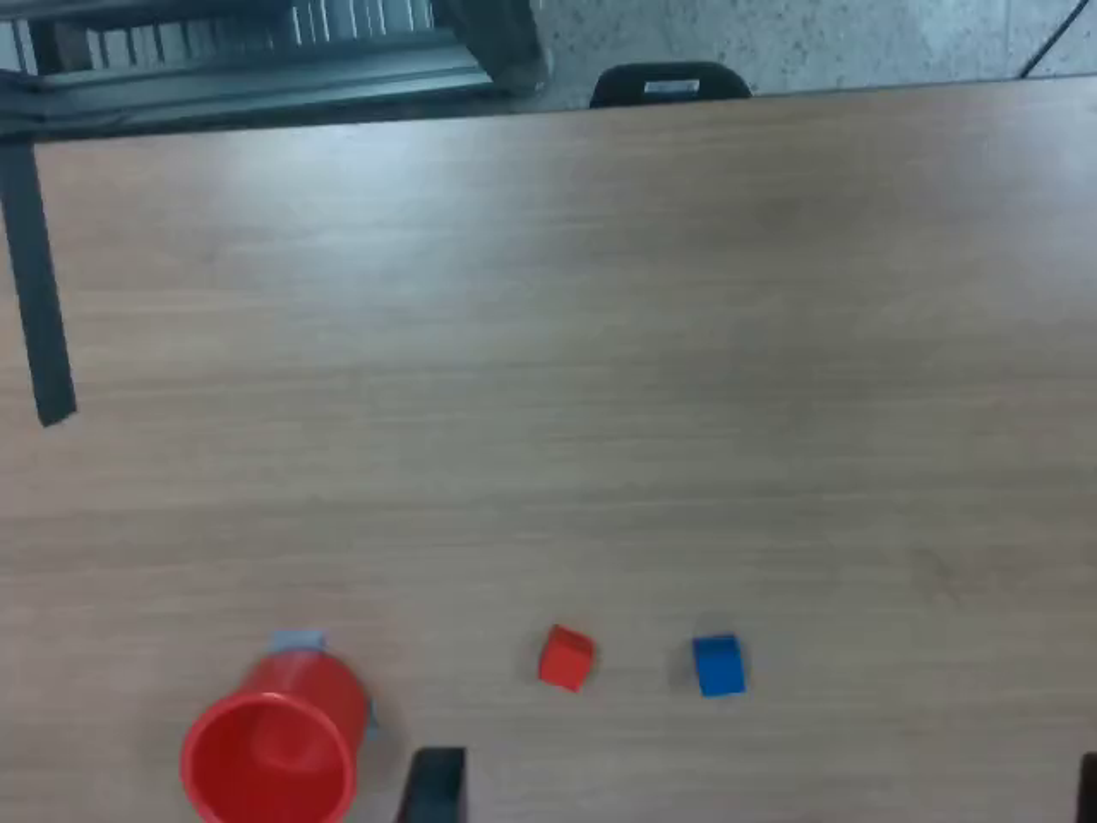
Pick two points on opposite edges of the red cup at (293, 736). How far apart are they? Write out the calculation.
True size ~ 9.4 cm
Edge pixels: (187, 736), (362, 736)
Size in the image = 362 - 187 = 175 px
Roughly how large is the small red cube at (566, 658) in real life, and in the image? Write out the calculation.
True size ~ 3.2 cm
Edge pixels: (556, 685), (577, 633)
Size in the image = sqrt((577 - 556)**2 + (685 - 633)**2) = 56 px
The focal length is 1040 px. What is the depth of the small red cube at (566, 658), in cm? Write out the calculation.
Distance = focal length * true size / size in the image = 1040 * 3.2 / 56 = 59.4 cm
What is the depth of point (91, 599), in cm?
63.2
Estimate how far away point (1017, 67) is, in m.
1.254
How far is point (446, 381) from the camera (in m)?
0.595
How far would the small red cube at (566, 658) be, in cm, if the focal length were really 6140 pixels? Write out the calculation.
Distance = focal length * true size / size in the image = 6140 * 3.2 / 56 = 350.9 cm
